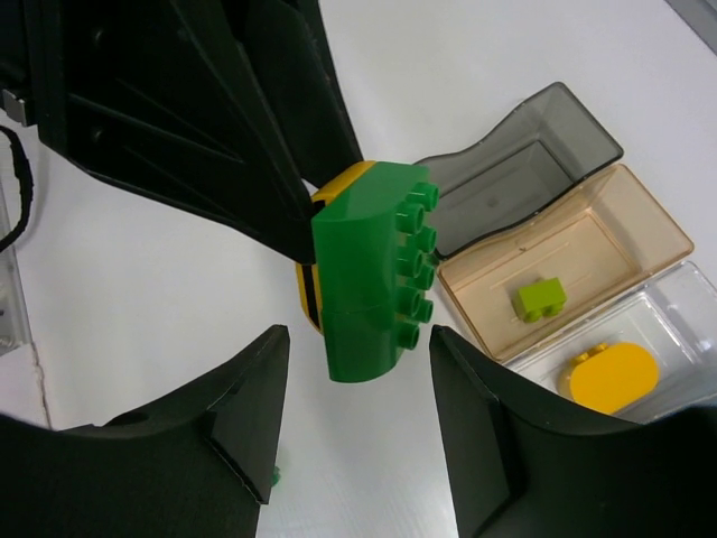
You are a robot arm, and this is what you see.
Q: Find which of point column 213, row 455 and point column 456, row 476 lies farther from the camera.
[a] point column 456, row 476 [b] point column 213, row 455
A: [a] point column 456, row 476
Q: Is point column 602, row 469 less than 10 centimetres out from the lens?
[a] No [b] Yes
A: [b] Yes
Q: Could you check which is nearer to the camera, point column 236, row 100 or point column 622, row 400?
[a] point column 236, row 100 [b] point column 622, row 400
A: [a] point column 236, row 100
